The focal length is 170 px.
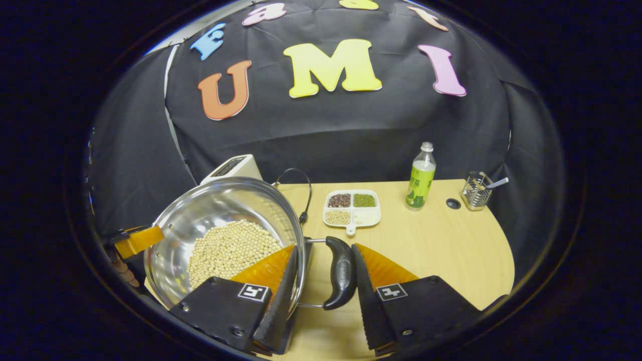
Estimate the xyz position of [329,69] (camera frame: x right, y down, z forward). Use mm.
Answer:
(28, -495, 471)

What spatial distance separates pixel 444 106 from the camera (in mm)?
440

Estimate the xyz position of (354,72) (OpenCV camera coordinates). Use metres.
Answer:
(0.122, -0.478, 0.462)

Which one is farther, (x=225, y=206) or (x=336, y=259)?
(x=225, y=206)

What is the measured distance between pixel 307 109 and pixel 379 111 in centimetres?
28.1

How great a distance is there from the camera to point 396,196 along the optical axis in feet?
1.577

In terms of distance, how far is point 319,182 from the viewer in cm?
74.3

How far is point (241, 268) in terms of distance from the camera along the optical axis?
164 millimetres

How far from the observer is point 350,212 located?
436 mm

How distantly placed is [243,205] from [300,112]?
1.650 ft

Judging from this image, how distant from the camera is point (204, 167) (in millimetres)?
716

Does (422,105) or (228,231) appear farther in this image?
(422,105)

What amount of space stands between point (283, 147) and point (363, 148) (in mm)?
336

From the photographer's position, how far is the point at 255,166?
1.846 feet

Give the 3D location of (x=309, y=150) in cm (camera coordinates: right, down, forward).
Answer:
(-5.1, -16.1, 65.8)

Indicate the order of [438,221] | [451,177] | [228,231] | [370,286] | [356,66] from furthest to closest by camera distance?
[451,177] → [356,66] → [438,221] → [228,231] → [370,286]

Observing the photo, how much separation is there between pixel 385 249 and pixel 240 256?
0.304 metres

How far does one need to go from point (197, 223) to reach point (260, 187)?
6.06 inches

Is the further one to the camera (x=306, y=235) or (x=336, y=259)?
(x=306, y=235)

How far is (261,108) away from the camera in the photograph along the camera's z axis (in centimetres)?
57.1

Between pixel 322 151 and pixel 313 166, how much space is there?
89mm

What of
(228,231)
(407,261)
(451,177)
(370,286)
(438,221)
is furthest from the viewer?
(451,177)

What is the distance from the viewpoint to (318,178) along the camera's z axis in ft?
2.404
